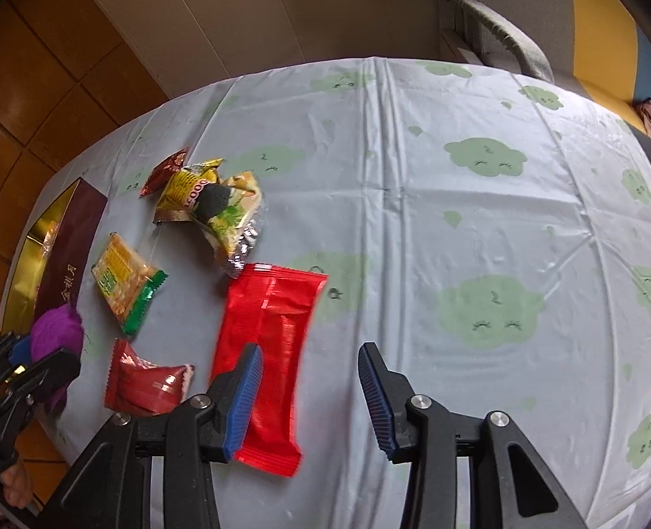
> Estimate the distance between the camera and the point at (452, 139). I need it in inches.
7.4 inches.
> Estimate the distance between the camera and the point at (181, 117). I need it in inches.
11.8 inches.
> Estimate the distance between the camera and the point at (386, 352). I need it in inches.
5.4 inches.
> Estimate the distance between the camera and the point at (191, 322). I need it in inches.
6.6 inches.
